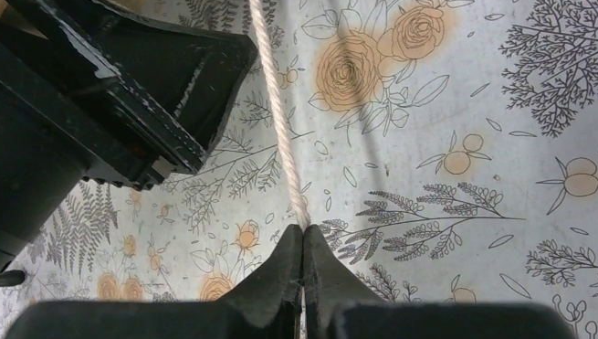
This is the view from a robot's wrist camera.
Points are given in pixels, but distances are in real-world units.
If I drew a straight line from pixel (99, 69) to pixel (9, 43), how long would it be?
~3.5cm
If I drew a straight line from pixel (272, 152) to pixel (197, 226), how long would it be?
~8.5cm
If I drew a straight line from pixel (558, 240) to pixel (277, 224), how long would it be?
~14.4cm
What distance separates pixel (197, 226) from the camera?
Looks like 28.2cm.
Given 10cm, is pixel (99, 69) nearer the camera than that?
No
Estimate the distance from the camera to pixel (9, 43).
It's about 14.7cm away.
